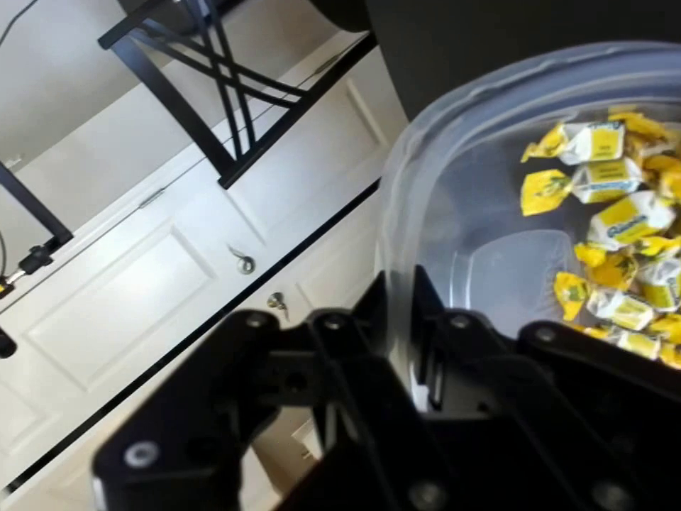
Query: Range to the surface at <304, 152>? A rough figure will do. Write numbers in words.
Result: One thousand two hundred twenty-four millimetres.
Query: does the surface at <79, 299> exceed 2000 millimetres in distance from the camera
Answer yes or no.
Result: No.
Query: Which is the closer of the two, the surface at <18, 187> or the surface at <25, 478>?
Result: The surface at <18, 187>.
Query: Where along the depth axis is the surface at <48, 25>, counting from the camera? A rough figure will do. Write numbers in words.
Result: One thousand one hundred twenty millimetres.
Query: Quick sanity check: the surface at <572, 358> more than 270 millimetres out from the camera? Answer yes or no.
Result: No.
